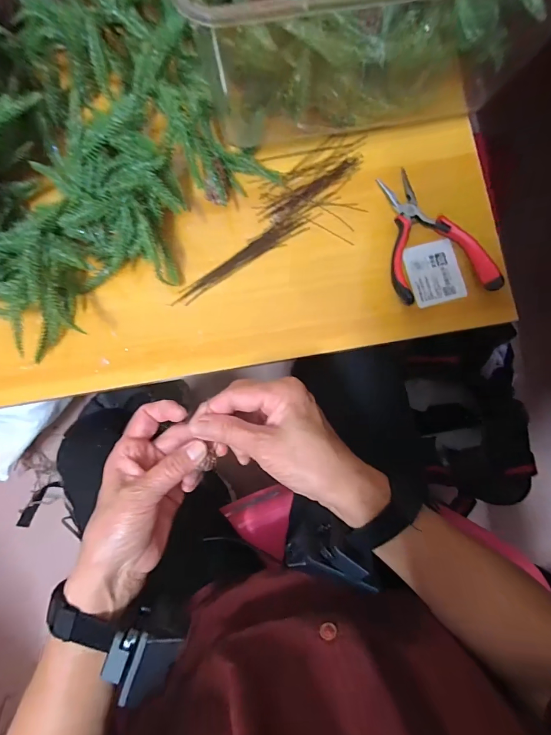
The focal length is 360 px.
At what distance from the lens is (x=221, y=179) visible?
1.082 feet

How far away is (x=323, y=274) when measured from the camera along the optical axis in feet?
1.131

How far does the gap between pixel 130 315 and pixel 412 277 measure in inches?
10.54

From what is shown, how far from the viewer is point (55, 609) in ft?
0.825

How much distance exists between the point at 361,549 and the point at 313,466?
0.074m

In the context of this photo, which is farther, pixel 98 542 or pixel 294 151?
pixel 294 151

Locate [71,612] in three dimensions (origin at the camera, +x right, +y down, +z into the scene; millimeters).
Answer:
(-140, 168, 250)

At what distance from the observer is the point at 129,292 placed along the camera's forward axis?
1.115 feet

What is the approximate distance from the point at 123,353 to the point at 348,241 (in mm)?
236

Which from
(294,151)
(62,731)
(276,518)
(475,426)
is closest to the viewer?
(62,731)

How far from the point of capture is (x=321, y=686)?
0.251 metres

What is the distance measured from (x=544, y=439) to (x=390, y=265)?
99.1cm

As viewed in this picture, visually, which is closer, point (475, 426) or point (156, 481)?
point (156, 481)

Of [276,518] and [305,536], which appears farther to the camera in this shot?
[276,518]

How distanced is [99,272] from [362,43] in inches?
11.24

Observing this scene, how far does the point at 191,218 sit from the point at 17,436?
62.8 cm

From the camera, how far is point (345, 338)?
340 millimetres

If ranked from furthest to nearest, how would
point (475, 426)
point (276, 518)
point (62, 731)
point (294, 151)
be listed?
1. point (475, 426)
2. point (276, 518)
3. point (294, 151)
4. point (62, 731)

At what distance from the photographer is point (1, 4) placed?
318mm

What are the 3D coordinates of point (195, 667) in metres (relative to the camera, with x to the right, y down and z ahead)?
(-0.069, 0.258, 0.314)

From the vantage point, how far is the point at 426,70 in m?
0.326

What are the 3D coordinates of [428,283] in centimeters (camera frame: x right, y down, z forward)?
(14.5, -8.0, 34.6)

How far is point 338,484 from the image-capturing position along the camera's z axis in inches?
9.69
